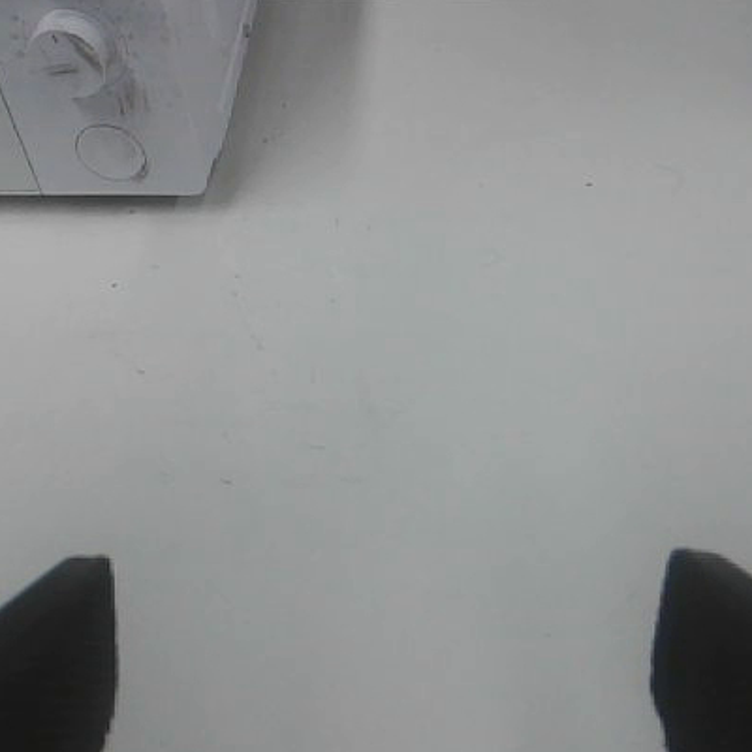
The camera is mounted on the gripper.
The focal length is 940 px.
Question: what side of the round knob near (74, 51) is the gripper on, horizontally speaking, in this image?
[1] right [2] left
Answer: 1

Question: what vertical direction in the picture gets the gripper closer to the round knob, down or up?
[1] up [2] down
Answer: 1

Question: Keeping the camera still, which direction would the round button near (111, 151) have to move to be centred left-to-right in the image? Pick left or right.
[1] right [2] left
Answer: 1

